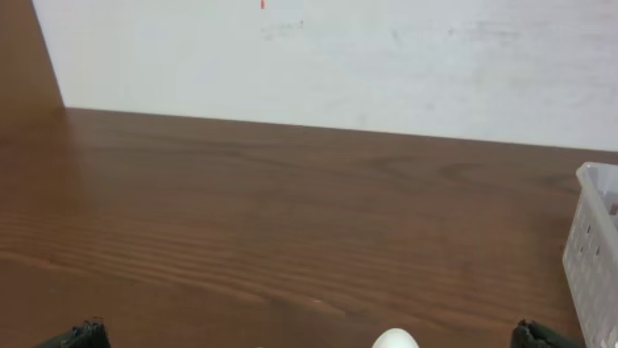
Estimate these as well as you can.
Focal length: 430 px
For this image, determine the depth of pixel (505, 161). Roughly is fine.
around 54 cm

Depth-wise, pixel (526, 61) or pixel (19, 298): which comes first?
pixel (19, 298)

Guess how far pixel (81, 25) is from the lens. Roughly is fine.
around 63 cm

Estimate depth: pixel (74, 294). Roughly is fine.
around 34 cm

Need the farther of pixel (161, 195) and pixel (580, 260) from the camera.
pixel (161, 195)

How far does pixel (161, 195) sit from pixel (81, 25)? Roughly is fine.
around 33 cm

